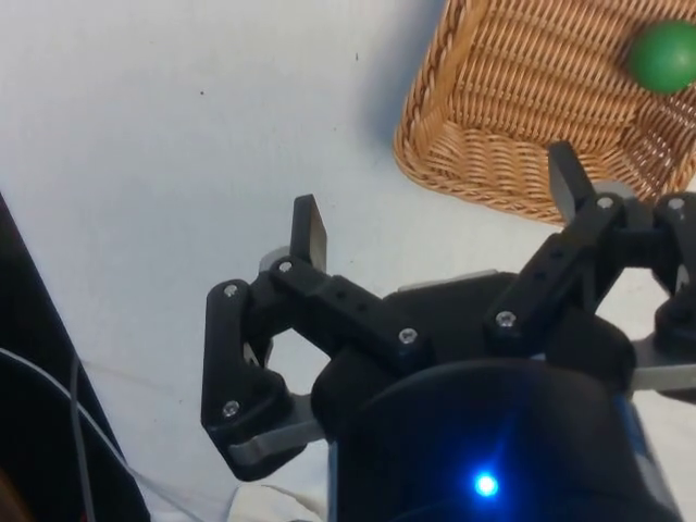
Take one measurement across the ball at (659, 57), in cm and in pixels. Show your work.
Real size: about 4.4 cm
Opposite edges: (659, 21), (659, 95)
Size in the image = 95 - 21 = 74 px
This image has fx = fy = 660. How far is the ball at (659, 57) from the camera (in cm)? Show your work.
Depth = focal length * real size / size in the image = 660 * 4.4 / 74 = 39.2 cm
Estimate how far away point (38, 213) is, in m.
0.555
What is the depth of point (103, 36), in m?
0.452
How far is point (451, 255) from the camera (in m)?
0.566
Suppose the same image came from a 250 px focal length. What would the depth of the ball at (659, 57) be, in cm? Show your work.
Depth = focal length * real size / size in the image = 250 * 4.4 / 74 = 14.9 cm
